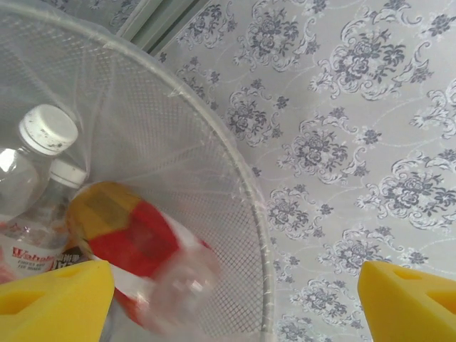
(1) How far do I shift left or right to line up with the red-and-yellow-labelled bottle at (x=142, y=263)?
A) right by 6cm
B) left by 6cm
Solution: B)
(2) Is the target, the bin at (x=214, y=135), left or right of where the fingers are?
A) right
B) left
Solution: B)
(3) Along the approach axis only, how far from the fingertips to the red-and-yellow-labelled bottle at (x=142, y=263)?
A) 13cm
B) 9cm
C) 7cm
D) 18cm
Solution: C)
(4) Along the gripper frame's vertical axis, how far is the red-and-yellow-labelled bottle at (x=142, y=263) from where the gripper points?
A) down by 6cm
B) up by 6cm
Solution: A)
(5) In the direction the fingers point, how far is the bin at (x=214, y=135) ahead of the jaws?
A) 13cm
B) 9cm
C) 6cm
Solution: A)
